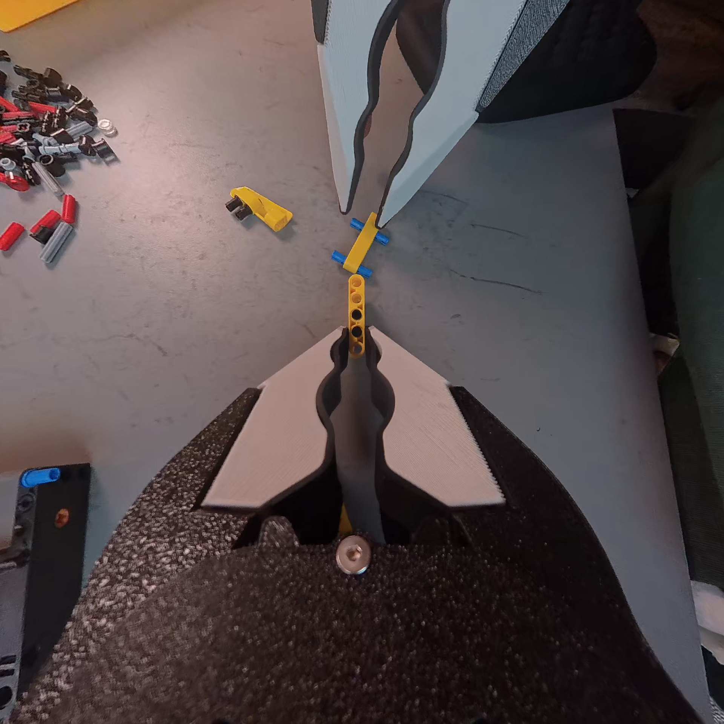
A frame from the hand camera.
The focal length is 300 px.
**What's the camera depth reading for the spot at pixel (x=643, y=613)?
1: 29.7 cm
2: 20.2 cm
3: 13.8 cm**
3

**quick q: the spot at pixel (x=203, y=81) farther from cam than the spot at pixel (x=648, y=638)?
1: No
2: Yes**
2

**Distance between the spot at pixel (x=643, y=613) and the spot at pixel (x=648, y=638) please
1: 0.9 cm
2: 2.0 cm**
1

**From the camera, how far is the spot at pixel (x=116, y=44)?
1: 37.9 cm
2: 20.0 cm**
2

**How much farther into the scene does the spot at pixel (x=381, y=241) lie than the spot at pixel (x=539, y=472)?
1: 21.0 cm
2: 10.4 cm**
2

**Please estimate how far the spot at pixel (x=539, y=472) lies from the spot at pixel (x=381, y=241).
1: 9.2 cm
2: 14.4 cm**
2

